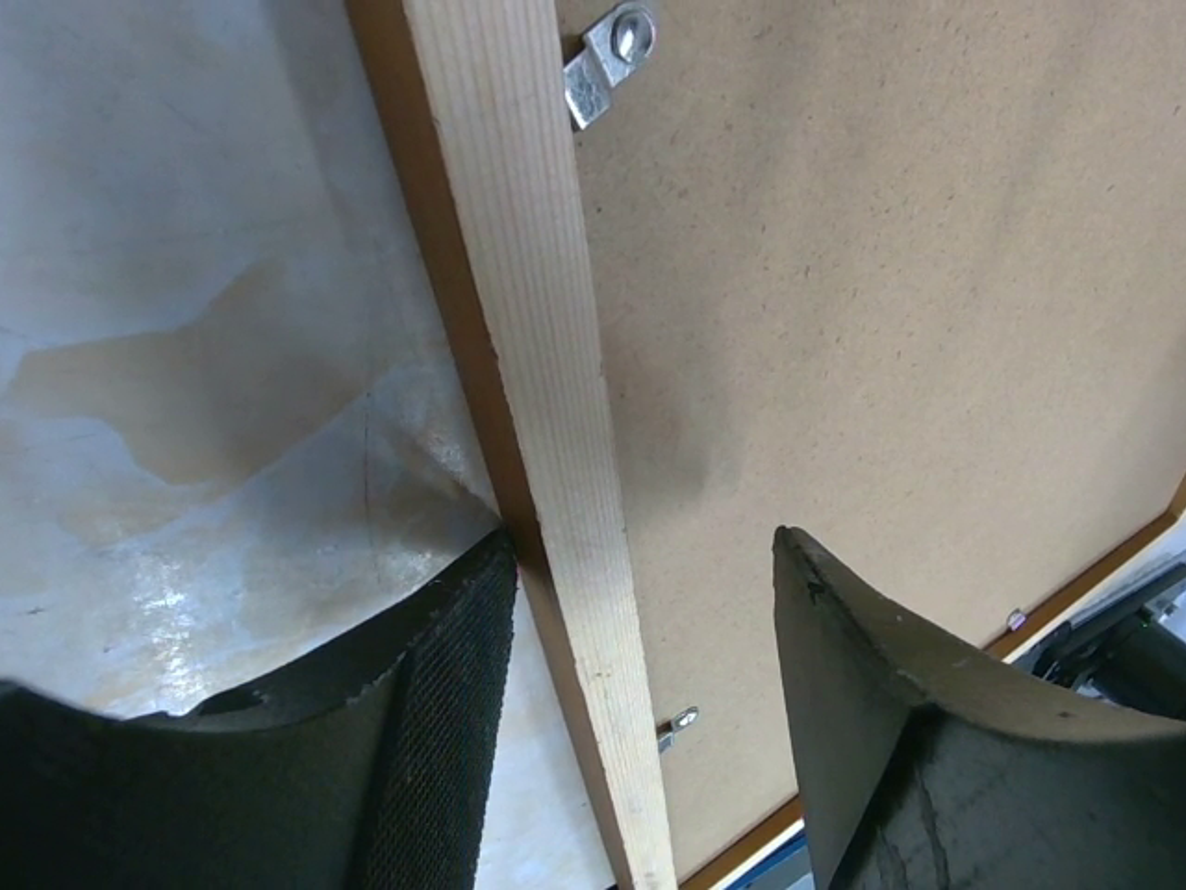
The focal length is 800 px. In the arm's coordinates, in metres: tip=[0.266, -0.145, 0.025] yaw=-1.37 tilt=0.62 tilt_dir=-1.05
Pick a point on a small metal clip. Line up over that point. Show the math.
Small metal clip: pixel (621, 38)
Where the gripper would land: (630, 534)
Error right in the picture ~ 0.003 m
Error up in the picture ~ 0.085 m
Picture right, in the arm's axes = (cos(yaw), sin(yaw)) = (cos(-1.37), sin(-1.37)) = (0.199, -0.980)
Picture up, in the arm's axes = (-sin(yaw), cos(yaw)) = (0.980, 0.199)
Move = error right * picture right + error up * picture up = 0.003 * (0.199, -0.980) + 0.085 * (0.980, 0.199) = (0.084, 0.014) m
Goal = tip + move = (0.266, -0.145) + (0.084, 0.014) = (0.350, -0.131) m
Distance to move = sqrt(0.084**2 + 0.014**2) = 0.085 m
Lined up before the move (within 0.02 m)? 0.085 >= 0.02, so no
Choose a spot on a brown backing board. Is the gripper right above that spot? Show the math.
Brown backing board: pixel (960, 214)
Where the gripper would land: (630, 534)
Error right in the picture ~ 0.086 m
Error up in the picture ~ 0.042 m
Picture right, in the arm's axes = (cos(yaw), sin(yaw)) = (cos(-1.37), sin(-1.37)) = (0.199, -0.980)
Picture up, in the arm's axes = (-sin(yaw), cos(yaw)) = (0.980, 0.199)
Move = error right * picture right + error up * picture up = 0.086 * (0.199, -0.980) + 0.042 * (0.980, 0.199) = (0.058, -0.076) m
Goal = tip + move = (0.266, -0.145) + (0.058, -0.076) = (0.324, -0.221) m
Distance to move = sqrt(0.058**2 + (-0.076)**2) = 0.096 m
Lined up (within 0.02 m)? 0.096 >= 0.02, so no
